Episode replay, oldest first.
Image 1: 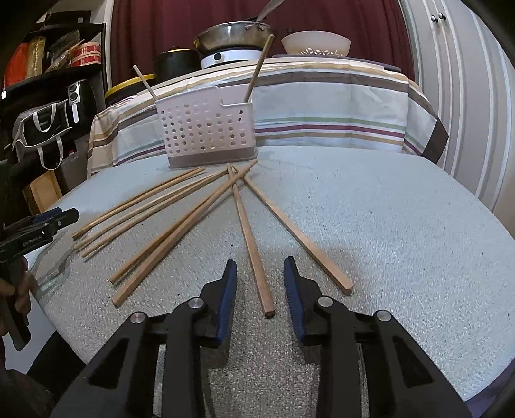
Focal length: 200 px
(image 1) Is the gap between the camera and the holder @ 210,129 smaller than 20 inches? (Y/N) Y.
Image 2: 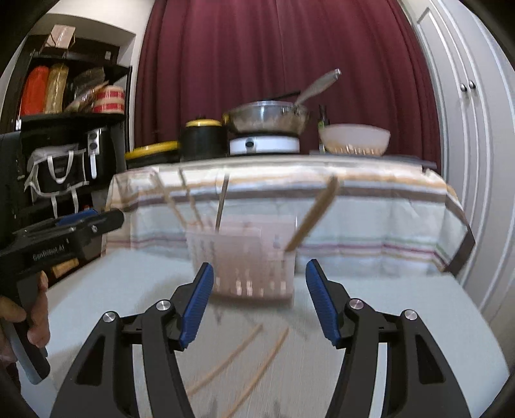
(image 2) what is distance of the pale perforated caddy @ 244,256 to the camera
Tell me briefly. About 11.7 inches.
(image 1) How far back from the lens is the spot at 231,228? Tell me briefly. 6.9 inches or so.
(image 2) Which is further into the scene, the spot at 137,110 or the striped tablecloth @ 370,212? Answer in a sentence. The spot at 137,110, it's more distant.
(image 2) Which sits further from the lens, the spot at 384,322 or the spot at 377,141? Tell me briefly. Looks like the spot at 377,141.
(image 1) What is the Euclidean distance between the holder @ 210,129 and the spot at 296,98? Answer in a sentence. It's about 10.2 inches.
